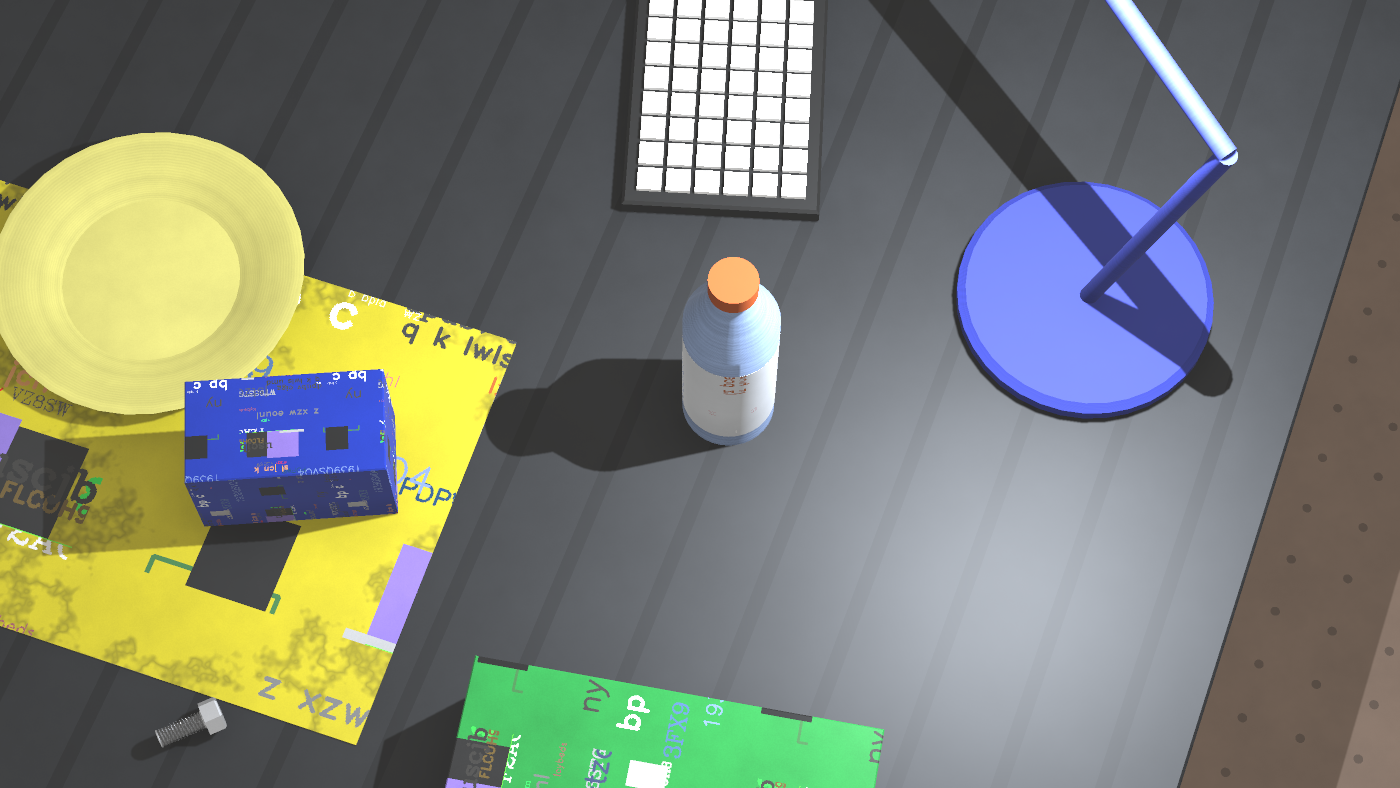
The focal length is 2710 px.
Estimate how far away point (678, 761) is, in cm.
157.2
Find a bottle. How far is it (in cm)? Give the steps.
Pixel: (730, 354)
Edges: (682, 348), (777, 354)
Apparent span = √((777 - 682)² + (354 - 348)²) = 95 px
True span ≈ 5.7 cm
Distance from the camera = focal length × true span / apparent span = 2710 × 5.7 / 95 = 162.6 cm
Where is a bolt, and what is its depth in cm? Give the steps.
Pixel: (192, 724)
Edges: (158, 739), (221, 711)
Apparent span = √((221 - 158)² + (739 - 711)²) = 69 px
True span ≈ 4.2 cm
Distance from the camera = focal length × true span / apparent span = 2710 × 4.2 / 69 = 165.0 cm
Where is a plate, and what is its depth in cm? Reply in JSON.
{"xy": [147, 271], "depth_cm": 176.2}
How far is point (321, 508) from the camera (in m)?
1.68
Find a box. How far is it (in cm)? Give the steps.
Pixel: (290, 447)
Edges: (184, 454), (395, 441)
Apparent span = √((395 - 184)² + (454 - 441)²) = 211 px
True span ≈ 12.7 cm
Distance from the camera = focal length × true span / apparent span = 2710 × 12.7 / 211 = 163.1 cm
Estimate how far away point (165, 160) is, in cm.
178.5
